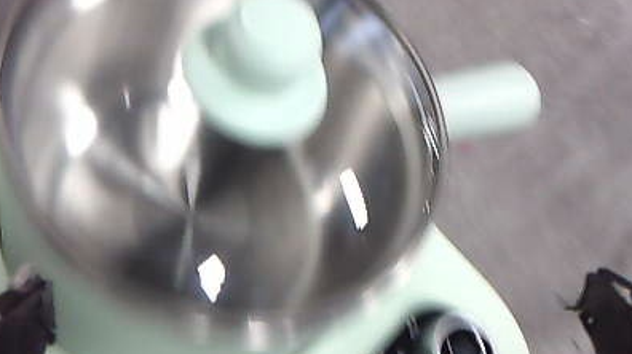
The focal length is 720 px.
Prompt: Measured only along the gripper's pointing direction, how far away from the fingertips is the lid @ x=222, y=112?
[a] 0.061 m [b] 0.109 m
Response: [b] 0.109 m

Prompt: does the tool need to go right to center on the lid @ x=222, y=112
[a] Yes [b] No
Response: [b] No

